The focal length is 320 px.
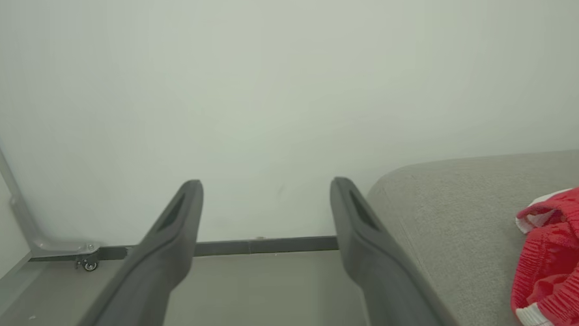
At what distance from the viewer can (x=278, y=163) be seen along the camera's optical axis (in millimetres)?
846

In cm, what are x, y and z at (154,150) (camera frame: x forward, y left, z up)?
(83.7, 36.0, 3.6)

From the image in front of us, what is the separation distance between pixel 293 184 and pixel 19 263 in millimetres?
856

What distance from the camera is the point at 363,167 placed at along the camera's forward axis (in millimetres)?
847

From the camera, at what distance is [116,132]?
32.23 inches

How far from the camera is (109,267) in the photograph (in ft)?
3.041

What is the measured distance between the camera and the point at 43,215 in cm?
91.2

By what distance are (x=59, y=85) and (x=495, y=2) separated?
3.241ft

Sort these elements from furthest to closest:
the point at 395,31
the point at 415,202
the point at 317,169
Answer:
the point at 317,169 > the point at 395,31 > the point at 415,202

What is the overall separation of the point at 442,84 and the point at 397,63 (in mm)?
111

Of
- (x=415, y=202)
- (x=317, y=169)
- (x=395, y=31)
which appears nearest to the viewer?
(x=415, y=202)

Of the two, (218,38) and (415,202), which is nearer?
(415,202)

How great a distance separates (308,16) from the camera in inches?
28.26

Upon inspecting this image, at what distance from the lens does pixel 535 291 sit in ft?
0.904

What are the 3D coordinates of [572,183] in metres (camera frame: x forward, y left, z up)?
(0.449, -0.364, -0.028)

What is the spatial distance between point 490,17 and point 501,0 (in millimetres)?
31

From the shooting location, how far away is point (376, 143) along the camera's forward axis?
821 millimetres

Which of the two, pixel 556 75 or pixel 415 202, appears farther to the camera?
pixel 556 75

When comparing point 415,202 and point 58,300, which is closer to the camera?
point 415,202

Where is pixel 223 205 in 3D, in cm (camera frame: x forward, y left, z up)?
(89.8, 18.9, -12.0)

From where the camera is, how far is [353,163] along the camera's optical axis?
2.765 feet

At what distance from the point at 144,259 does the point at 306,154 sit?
76.6 cm

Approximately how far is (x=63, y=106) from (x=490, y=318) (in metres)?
0.965
